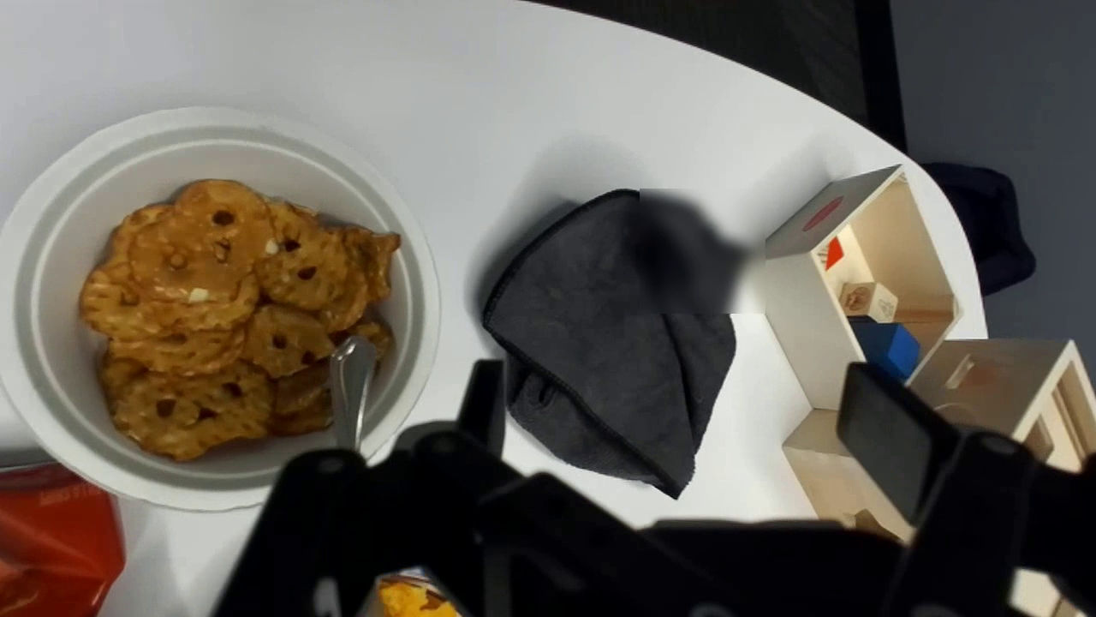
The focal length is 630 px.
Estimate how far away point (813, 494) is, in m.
0.47
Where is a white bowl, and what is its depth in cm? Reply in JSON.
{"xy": [169, 148], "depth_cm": 24.0}
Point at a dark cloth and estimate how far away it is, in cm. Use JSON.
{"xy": [606, 320], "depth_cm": 35.5}
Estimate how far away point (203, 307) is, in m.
0.25
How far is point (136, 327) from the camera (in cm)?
24.1
